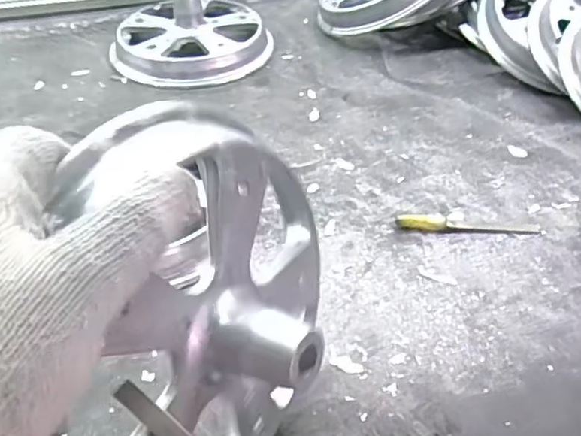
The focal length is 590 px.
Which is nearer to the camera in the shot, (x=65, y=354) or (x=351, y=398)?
(x=65, y=354)

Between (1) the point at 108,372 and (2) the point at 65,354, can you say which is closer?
(2) the point at 65,354

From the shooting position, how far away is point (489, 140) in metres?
0.611

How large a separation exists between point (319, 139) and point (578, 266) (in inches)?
10.98

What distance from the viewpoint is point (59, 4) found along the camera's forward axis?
2.874 ft

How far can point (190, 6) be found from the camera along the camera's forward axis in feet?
2.411

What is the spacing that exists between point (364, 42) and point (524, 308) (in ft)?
1.501

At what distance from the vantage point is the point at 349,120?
64.6cm

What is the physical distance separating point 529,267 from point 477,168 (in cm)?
13.6

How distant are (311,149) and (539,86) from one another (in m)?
0.285

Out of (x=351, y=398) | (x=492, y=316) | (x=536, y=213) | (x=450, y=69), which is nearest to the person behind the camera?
(x=351, y=398)

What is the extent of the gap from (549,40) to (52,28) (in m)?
0.654

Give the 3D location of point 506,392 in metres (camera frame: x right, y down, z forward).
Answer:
(0.147, 0.119, 0.396)

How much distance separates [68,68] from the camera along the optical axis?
74.3cm

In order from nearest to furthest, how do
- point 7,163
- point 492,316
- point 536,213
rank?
point 7,163
point 492,316
point 536,213

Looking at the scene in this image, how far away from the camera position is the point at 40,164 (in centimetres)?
21.4

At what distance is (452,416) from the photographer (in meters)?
0.383

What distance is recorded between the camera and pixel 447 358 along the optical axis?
41.7 cm

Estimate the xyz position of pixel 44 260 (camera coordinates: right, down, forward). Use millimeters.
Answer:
(-77, 13, 184)

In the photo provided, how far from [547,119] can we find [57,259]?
0.586 meters

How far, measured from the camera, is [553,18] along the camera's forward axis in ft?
2.150

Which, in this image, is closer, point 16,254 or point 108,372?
point 16,254

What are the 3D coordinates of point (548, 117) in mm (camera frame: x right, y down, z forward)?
(284, -110, 639)
